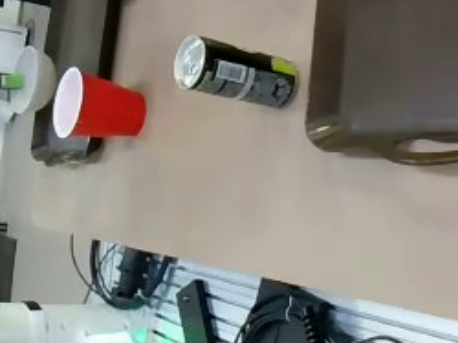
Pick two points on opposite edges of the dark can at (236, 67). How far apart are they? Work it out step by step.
Actual span ≈ 4.8 cm
Opposite edges: (230, 98), (240, 50)
Apparent span = √((240 − 230)² + (98 − 50)²) = 49 px
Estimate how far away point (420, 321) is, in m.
0.670
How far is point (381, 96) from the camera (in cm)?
54.3
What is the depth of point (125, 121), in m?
0.911
